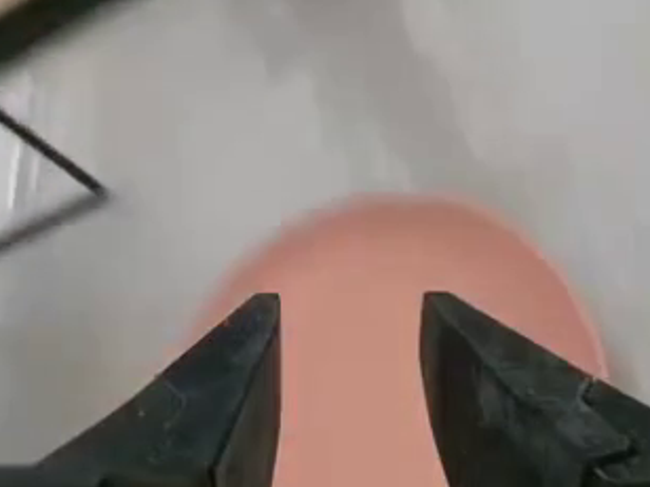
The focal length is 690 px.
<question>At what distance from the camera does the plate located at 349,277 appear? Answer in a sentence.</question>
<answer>The distance from the camera to the plate located at 349,277 is 13.2 inches.</answer>
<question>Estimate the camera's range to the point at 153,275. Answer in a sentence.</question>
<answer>The distance between the camera and the point at 153,275 comes out to 16.2 inches.</answer>
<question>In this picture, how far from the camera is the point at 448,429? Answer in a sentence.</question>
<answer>The point at 448,429 appears at a camera distance of 4.0 inches.</answer>
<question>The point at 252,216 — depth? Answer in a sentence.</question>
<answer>The point at 252,216 appears at a camera distance of 15.6 inches.</answer>
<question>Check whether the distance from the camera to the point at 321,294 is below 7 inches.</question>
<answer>no</answer>
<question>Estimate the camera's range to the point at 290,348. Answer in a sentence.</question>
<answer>The distance between the camera and the point at 290,348 comes out to 13.2 inches.</answer>
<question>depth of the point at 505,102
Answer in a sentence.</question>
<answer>From the lens, the point at 505,102 is about 13.9 inches away.</answer>
